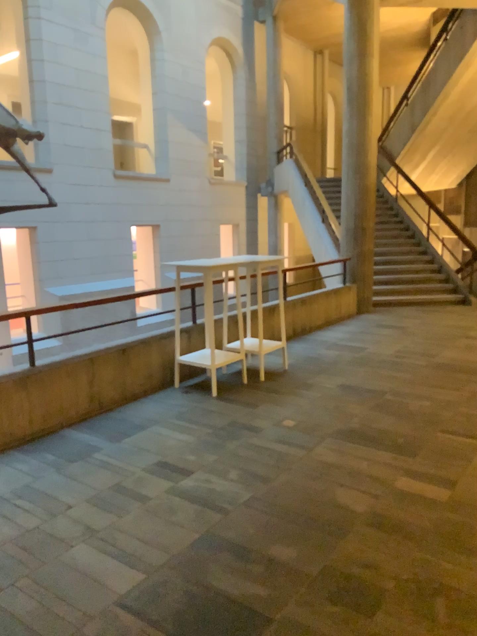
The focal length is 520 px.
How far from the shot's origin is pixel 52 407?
3.95m

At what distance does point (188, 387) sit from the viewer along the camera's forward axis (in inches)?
189

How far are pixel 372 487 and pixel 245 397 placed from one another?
1.71 metres

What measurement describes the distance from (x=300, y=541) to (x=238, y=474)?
74 cm

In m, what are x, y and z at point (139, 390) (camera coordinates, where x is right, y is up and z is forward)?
(-0.88, -0.71, 4.65)

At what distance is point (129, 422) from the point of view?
4.04m

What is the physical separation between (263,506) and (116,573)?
85 cm

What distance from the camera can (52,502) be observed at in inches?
114

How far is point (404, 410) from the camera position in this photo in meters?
4.14

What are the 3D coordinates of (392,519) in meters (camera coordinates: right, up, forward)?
(0.79, -1.06, 2.65)

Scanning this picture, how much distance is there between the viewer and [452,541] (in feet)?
8.09

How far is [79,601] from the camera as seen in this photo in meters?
2.13

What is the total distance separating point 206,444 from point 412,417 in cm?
161

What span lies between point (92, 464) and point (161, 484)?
0.57 metres

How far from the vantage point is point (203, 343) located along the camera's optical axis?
15.7 ft

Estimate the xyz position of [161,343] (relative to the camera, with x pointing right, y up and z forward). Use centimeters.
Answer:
(-70, -29, 481)

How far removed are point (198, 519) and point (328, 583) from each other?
0.76m

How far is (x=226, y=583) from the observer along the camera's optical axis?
222 cm
